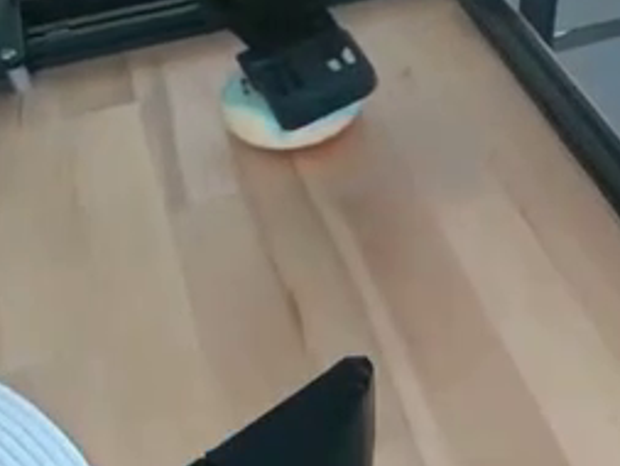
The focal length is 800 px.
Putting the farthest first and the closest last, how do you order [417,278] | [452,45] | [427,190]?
[452,45] → [427,190] → [417,278]

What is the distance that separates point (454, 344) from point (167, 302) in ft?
0.50

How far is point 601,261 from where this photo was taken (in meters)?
0.42

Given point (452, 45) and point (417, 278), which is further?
point (452, 45)

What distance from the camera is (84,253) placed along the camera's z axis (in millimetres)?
462

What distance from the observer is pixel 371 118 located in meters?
0.52

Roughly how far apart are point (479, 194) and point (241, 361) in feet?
0.55

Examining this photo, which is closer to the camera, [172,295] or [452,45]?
[172,295]

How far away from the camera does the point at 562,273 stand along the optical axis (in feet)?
1.36

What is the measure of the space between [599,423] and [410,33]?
32.5 centimetres

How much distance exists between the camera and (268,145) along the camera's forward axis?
1.617 ft

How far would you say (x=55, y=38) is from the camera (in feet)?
1.90

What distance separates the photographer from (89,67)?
1.904 ft

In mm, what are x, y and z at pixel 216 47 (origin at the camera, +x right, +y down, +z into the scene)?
(-62, -128, 583)

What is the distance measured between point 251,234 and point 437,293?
11.2 centimetres

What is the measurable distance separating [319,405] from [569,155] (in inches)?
16.63

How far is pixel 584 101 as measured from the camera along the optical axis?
0.48 meters

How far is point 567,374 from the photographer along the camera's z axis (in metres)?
0.37

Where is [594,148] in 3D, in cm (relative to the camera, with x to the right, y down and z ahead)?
(17.1, -5.1, 46.2)

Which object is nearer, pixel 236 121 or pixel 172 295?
pixel 172 295

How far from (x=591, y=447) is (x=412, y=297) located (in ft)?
0.40

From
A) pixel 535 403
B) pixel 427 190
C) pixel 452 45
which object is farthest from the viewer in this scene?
pixel 452 45

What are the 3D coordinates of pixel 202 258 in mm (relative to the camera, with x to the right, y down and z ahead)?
(-57, 15, 452)
